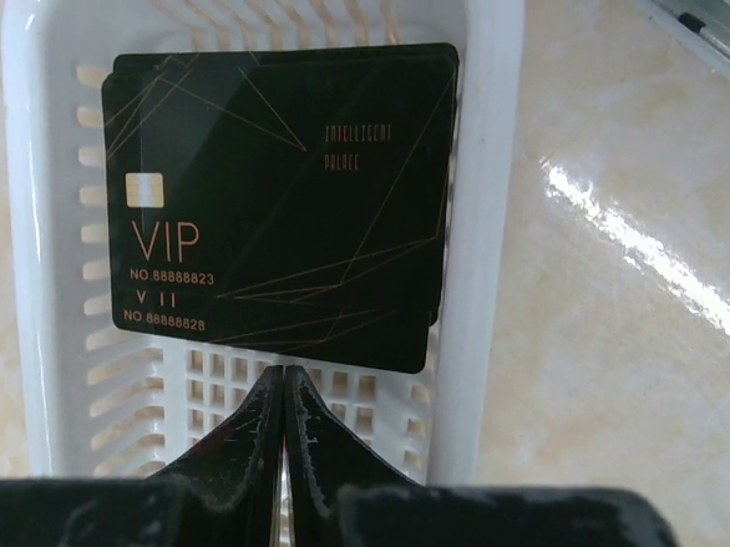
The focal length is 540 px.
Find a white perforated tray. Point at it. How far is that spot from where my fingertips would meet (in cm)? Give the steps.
Where the fingertips would meet: at (284, 377), depth ≈ 14.9 cm
White perforated tray: at (128, 393), depth ≈ 16.0 cm
Ahead = object depth − fingertip depth = 16.0 − 14.9 = 1.1 cm
Right of the fingertips ≈ -4.7 cm
Down from the fingertips ≈ 0.6 cm
Straight-line distance = √(ahead² + right² + down²) = √(1.1² + (-4.7)² + 0.6²) = 4.9 cm
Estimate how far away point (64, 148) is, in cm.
12.6
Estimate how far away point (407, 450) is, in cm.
14.8
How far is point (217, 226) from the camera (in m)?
0.133
